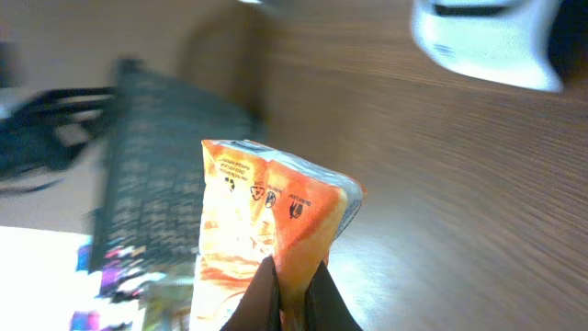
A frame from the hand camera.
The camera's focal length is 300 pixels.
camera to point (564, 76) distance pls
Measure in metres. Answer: roughly 0.186 metres
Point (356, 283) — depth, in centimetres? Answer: roughly 31.6 centimetres
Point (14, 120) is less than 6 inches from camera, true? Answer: no
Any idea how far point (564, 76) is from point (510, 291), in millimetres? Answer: roughly 141 millimetres
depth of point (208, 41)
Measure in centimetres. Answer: roughly 85.9 centimetres
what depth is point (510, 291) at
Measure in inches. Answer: roughly 7.6 inches
